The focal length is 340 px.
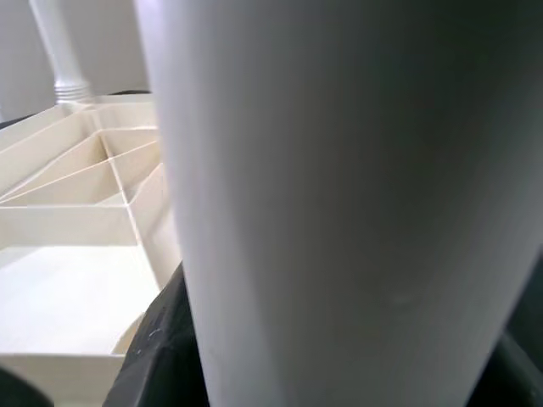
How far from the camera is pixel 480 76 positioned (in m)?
0.04

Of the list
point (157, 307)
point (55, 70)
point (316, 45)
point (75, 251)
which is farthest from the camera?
point (55, 70)

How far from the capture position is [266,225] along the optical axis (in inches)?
1.85

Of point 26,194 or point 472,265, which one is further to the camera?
point 26,194

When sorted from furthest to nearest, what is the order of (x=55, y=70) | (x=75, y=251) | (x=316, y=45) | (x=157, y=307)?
1. (x=55, y=70)
2. (x=75, y=251)
3. (x=157, y=307)
4. (x=316, y=45)

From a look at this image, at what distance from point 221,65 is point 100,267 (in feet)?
0.65

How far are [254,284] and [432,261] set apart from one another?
0.03 metres

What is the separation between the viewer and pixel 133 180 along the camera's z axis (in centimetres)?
29.5

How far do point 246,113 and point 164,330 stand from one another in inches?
1.65

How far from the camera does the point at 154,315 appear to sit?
65mm

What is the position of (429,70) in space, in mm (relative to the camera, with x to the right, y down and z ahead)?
(17, -14, 37)

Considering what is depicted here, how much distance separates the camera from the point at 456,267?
0.157 feet

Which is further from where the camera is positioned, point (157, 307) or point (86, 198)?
point (86, 198)

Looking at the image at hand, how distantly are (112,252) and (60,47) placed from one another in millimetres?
351

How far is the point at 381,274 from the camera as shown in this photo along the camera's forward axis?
48mm

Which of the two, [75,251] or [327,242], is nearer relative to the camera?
[327,242]

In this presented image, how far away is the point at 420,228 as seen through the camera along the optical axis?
0.04 metres

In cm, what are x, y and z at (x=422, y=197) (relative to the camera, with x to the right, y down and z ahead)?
(1.9, 0.0, 4.3)

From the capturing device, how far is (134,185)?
0.950ft

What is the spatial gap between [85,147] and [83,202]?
0.09m

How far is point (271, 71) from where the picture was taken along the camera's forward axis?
39 millimetres

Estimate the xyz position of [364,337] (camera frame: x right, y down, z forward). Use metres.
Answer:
(0.015, 0.022, 0.053)

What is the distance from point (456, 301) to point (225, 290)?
35 millimetres
